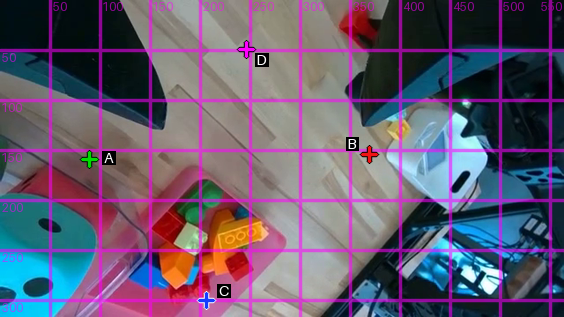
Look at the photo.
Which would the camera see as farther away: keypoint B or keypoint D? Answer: Keypoint B.
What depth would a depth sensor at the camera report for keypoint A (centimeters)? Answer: 34.0 cm.
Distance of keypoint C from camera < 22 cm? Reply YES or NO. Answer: NO.
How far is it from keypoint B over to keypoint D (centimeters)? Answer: 30.6 cm.
